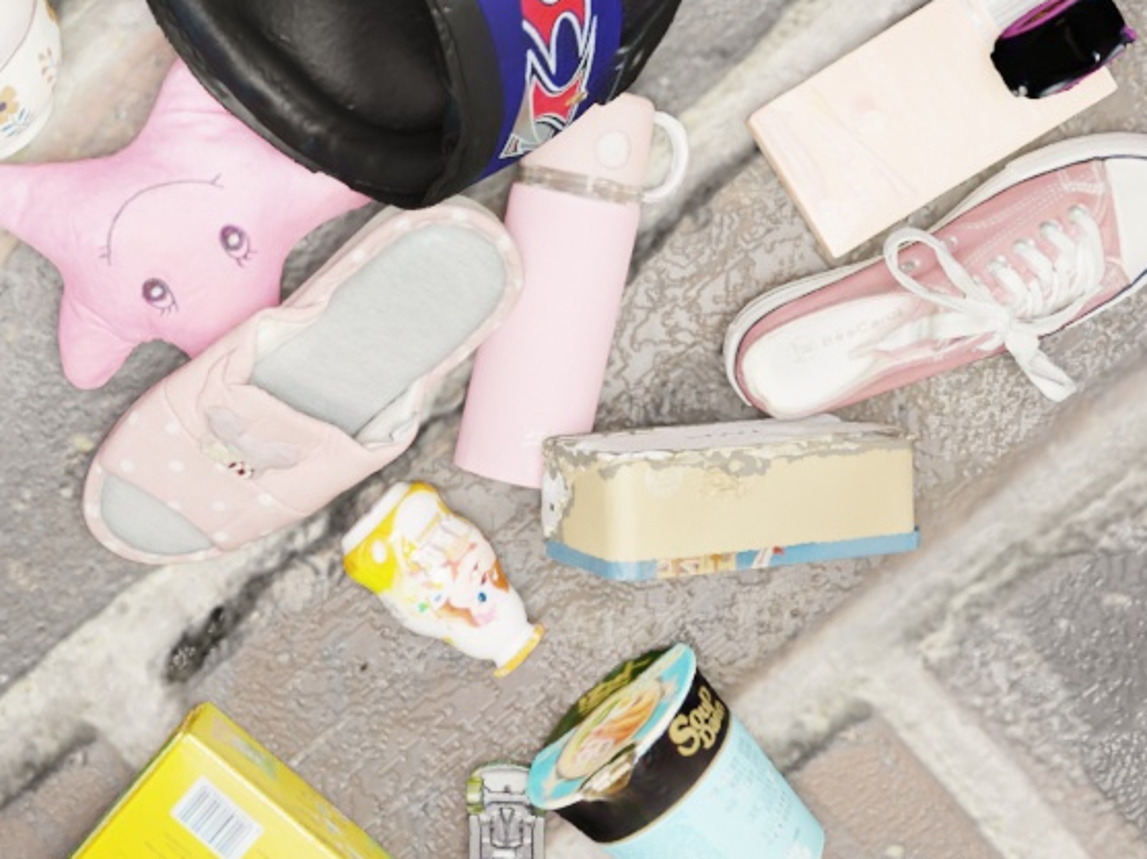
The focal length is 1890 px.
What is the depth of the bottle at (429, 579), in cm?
96.8
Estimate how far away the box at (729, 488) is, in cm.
91.0
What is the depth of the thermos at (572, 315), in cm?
94.8
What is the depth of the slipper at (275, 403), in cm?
93.5
